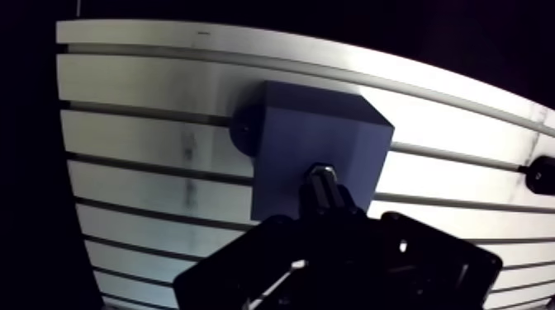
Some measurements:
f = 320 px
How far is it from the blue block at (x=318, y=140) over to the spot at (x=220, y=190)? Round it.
5 in
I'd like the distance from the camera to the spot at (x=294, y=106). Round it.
7 in
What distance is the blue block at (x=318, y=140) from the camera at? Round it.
7 in
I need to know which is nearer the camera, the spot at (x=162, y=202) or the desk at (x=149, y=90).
the desk at (x=149, y=90)
